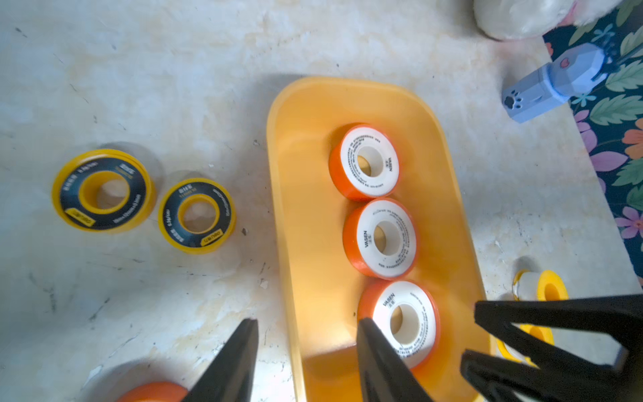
Input: Roughly how far is the spot at column 561, row 29 from the spot at column 358, row 166 in the actual scene? I need it in centimeters. Format: JSON
Output: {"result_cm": 58.3}
Input: Please report the distance between the lens and the spot at column 294, row 251. I need it in centimeters. Format: JSON
Output: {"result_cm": 20.0}
Input: Estimate the real-world distance between the spot at column 75, row 338 and the spot at column 111, row 176. I need it in centimeters. Format: JSON
Output: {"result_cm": 10.5}
Input: Need depth of the spot at column 75, row 338 from the camera. I need it in centimeters. Format: JSON
Output: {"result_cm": 14.9}
